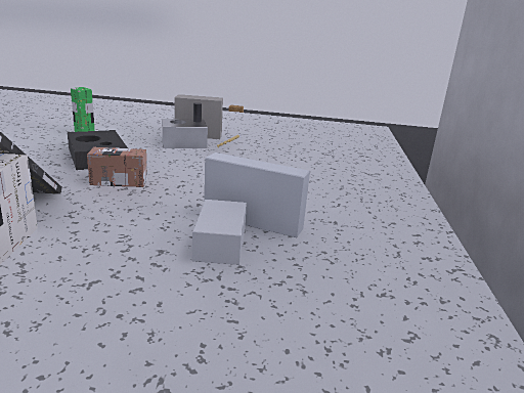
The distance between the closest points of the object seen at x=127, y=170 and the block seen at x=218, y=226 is 111 mm.
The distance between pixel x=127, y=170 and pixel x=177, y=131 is 156 mm.
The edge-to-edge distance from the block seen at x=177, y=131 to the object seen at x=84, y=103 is 98 mm.
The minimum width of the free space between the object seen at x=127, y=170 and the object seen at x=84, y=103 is 172 mm.
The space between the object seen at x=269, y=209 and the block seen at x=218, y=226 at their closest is 6 mm.
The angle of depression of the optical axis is 23°.
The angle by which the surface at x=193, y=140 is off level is 90°.
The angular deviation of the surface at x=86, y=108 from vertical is 0°.
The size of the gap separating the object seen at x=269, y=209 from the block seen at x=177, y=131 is 205 mm.
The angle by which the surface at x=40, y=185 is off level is 41°.
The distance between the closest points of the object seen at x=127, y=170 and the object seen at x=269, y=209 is 90 mm.
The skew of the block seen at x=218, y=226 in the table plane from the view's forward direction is 0°.
